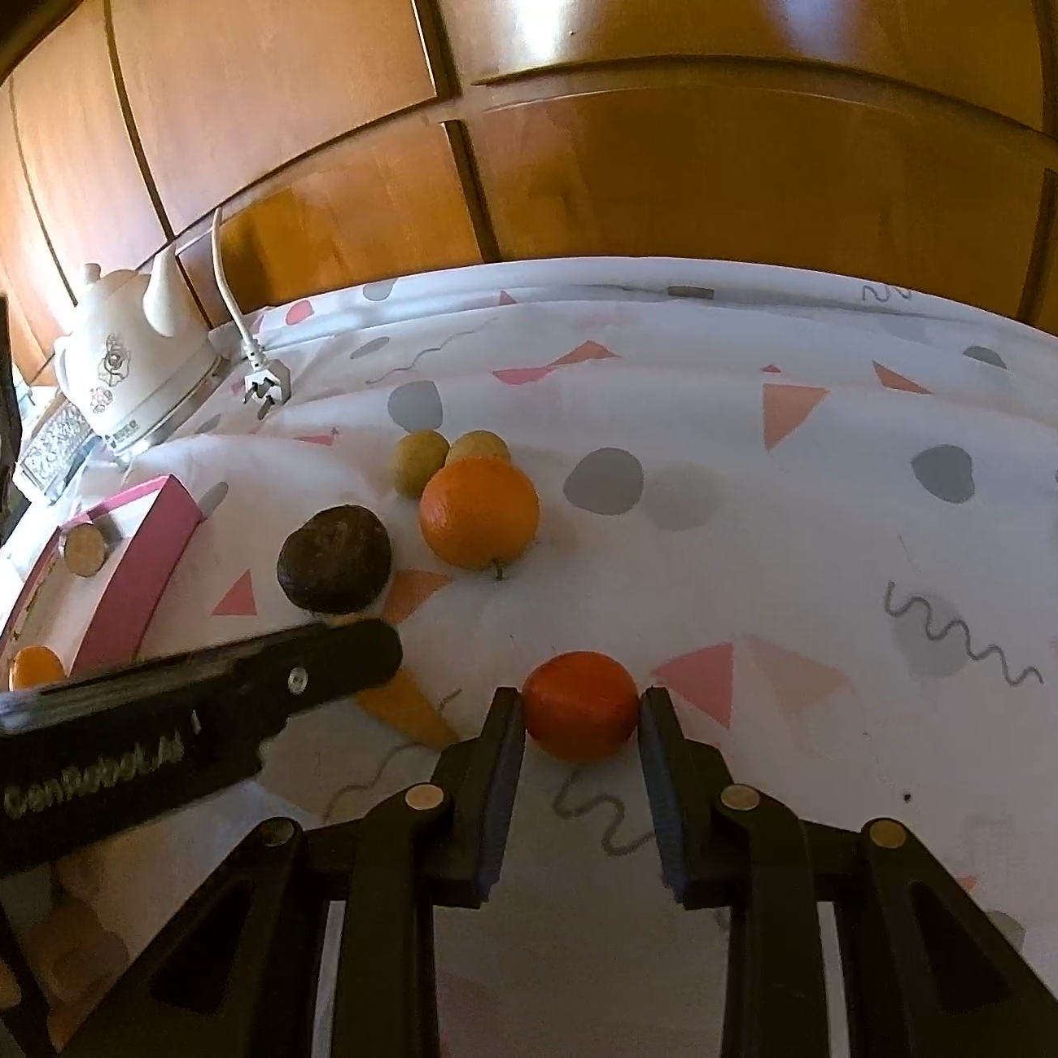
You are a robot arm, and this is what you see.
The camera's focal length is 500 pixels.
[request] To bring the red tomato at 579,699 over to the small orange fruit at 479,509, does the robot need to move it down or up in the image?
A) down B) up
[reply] B)
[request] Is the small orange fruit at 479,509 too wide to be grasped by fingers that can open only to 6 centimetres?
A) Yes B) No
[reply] B)
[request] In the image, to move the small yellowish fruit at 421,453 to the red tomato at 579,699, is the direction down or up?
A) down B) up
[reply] A)
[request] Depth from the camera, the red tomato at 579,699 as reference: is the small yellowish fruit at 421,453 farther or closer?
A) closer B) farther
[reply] B)
